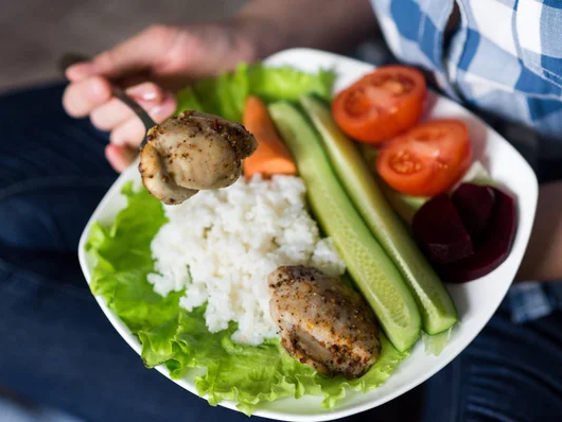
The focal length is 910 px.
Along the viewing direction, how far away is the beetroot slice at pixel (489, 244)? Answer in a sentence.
The z-distance from the camera to the beetroot slice at pixel (489, 244) is 51.3 centimeters.
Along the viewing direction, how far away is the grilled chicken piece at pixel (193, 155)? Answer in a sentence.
The z-distance from the camera to the grilled chicken piece at pixel (193, 155) is 45.2 centimeters.
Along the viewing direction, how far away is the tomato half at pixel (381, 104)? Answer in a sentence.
The z-distance from the camera to the tomato half at pixel (381, 104) is 57.5 centimeters.
